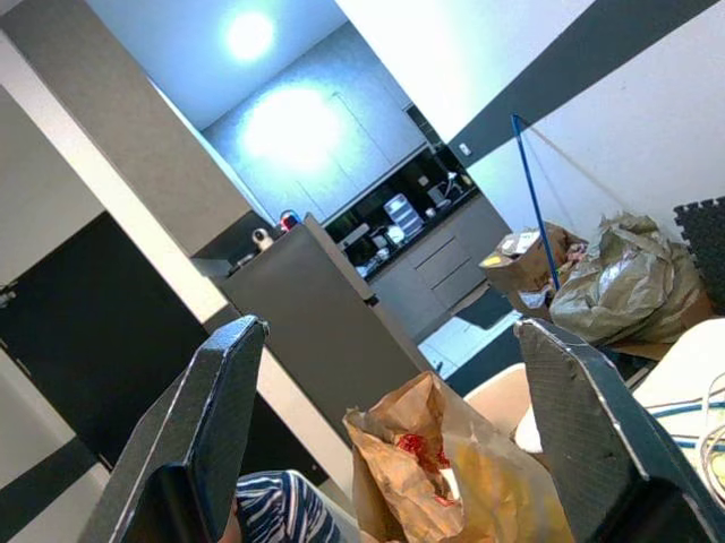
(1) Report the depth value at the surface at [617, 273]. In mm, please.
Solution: It's 1284 mm away.
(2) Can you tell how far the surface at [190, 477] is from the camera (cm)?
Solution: Estimated at 6.7 cm.
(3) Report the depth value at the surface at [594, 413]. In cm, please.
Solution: About 7.8 cm from the camera.
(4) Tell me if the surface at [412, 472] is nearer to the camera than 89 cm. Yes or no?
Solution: Yes.
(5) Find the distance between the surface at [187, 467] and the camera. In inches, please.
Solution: 2.6 in from the camera.
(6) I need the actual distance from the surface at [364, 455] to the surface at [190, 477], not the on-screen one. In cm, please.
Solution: Looks like 49.7 cm.
